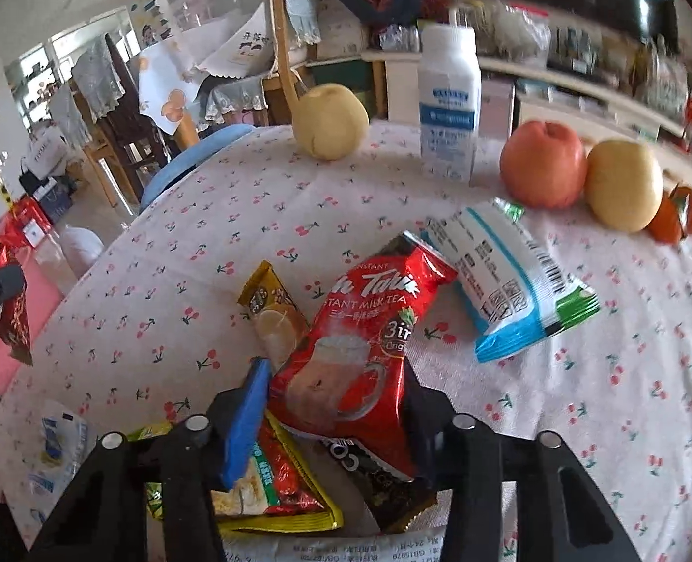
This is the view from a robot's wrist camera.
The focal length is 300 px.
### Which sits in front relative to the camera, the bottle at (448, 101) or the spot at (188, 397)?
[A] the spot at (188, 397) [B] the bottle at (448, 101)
[A] the spot at (188, 397)

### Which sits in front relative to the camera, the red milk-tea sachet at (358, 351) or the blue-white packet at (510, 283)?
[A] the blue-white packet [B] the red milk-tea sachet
[B] the red milk-tea sachet

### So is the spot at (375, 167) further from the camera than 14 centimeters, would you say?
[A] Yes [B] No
[A] Yes

